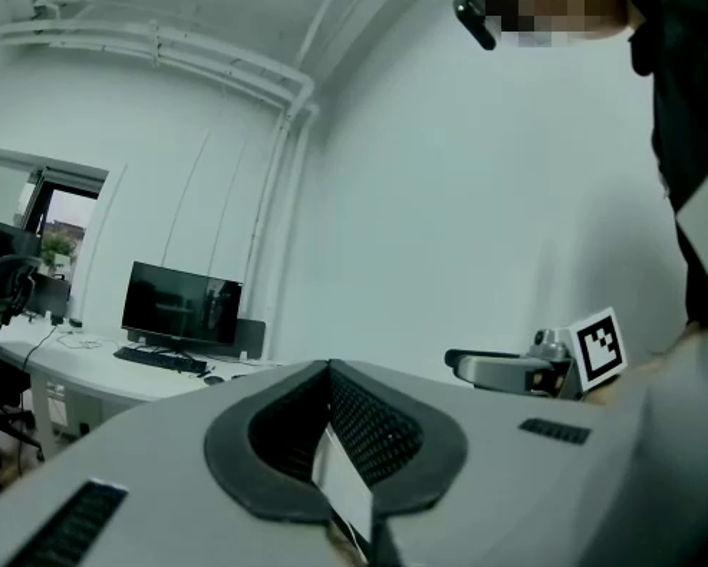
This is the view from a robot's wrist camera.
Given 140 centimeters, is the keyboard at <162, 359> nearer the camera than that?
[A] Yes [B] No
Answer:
[A]
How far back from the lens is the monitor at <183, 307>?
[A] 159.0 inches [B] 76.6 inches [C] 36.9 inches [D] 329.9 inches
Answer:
[C]
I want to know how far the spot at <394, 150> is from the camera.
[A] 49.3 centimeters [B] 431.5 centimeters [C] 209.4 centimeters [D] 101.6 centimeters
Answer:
[D]
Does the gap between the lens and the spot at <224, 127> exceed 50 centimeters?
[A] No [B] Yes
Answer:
[B]
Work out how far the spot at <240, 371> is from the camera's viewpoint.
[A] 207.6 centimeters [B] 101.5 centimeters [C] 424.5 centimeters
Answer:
[B]
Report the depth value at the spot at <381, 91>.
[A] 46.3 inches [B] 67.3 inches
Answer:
[A]
